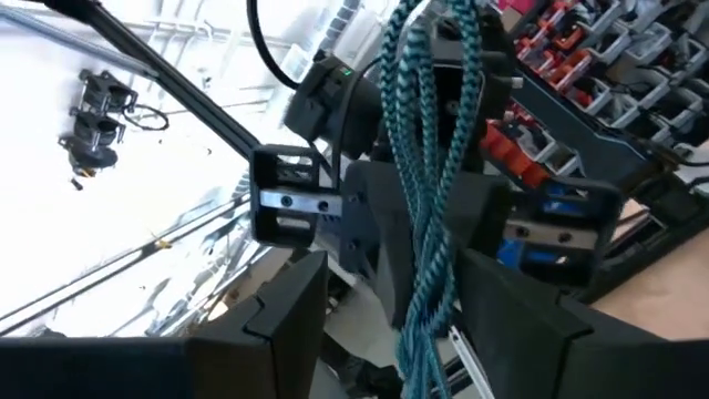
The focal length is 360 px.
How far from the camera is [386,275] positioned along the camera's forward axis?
136mm

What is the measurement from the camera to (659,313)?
1.427ft

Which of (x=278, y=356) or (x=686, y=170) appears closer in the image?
(x=278, y=356)

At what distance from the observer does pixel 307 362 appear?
0.08 m

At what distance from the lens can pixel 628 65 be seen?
179.3 centimetres

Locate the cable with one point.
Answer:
(434, 211)

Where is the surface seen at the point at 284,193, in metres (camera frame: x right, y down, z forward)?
(-0.040, -0.004, 0.198)

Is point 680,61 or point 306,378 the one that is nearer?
point 306,378

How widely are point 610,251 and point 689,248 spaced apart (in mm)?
98

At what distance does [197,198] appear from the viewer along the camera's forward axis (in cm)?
455.6

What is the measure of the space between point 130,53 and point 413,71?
739 millimetres

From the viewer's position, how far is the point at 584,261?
0.18 meters

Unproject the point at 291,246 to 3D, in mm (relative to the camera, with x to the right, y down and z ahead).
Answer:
(-38, 27, 210)

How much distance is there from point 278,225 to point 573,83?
85.43 inches

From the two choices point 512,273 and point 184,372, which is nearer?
point 184,372

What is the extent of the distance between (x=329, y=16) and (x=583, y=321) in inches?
176.81

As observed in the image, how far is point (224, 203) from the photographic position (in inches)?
189.06

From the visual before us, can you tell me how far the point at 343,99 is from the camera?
0.24 m
